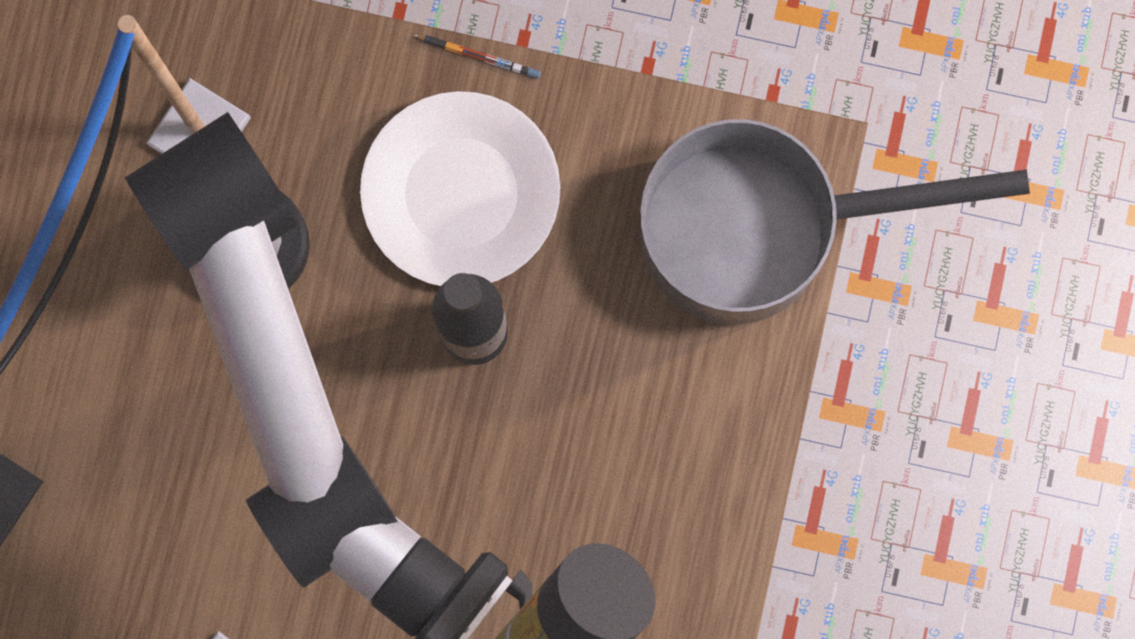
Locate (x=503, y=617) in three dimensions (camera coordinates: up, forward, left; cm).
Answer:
(-26.4, 227.9, 5.6)

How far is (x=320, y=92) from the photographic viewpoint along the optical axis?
235.1 centimetres

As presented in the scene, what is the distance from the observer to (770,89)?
326.1cm

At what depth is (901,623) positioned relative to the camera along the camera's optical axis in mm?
3160

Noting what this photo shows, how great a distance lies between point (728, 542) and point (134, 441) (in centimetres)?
53.9

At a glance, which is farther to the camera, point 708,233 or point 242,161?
point 708,233

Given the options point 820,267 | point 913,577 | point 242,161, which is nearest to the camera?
point 242,161

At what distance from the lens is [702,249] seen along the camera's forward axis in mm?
2323

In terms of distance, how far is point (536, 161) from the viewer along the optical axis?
2325 mm

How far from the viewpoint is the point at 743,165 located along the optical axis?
2.334 m

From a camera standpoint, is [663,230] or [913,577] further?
[913,577]

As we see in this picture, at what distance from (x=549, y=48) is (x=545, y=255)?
0.986m

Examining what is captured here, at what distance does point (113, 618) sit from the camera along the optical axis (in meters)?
2.282

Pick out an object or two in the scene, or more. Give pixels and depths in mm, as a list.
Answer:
- plate (460, 188): 2333 mm
- pencil (479, 56): 2348 mm

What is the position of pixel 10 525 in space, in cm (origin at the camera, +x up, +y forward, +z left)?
(-18.2, 228.1, 49.3)

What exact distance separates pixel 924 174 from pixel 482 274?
3.556 ft

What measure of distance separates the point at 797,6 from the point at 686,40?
149 millimetres

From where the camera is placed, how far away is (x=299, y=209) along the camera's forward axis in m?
2.335
